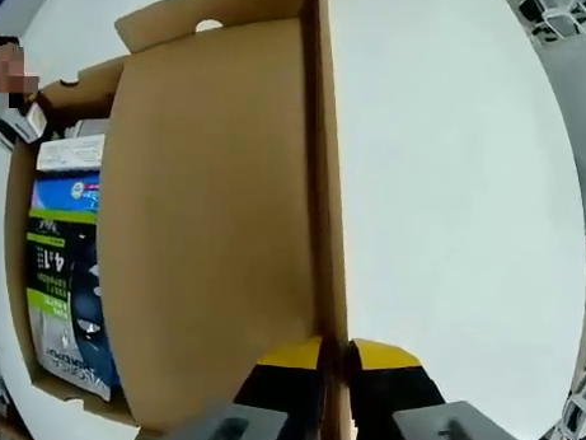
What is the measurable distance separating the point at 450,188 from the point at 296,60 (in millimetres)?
224

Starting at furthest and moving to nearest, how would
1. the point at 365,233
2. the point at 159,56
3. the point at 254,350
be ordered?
the point at 365,233
the point at 159,56
the point at 254,350

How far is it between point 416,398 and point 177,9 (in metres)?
0.251

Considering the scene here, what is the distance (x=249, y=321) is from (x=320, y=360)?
55 mm

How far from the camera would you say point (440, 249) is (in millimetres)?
261

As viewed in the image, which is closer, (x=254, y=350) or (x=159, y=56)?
(x=254, y=350)

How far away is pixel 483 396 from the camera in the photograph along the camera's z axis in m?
0.256

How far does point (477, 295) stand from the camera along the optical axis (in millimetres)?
263

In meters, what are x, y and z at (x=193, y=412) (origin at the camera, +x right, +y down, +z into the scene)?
(-0.069, 0.125, 0.135)

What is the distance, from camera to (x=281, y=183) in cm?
14.0

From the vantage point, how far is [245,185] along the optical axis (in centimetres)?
14.1

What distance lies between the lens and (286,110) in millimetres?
144

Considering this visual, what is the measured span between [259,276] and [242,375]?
0.061 metres

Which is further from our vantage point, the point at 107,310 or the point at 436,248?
the point at 436,248

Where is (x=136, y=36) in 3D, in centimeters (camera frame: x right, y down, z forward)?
(-12.8, -14.1, 14.7)

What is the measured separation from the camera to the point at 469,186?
27.0 centimetres

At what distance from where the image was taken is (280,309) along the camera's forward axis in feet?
0.446

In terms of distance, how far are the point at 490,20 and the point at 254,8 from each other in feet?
1.655

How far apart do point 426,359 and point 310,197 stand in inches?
9.90

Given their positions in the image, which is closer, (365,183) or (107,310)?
(107,310)

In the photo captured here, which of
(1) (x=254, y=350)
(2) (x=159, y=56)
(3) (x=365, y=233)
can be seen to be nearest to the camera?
(1) (x=254, y=350)

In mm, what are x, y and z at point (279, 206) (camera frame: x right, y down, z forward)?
(-7, -7, 139)

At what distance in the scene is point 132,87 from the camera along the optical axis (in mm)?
158
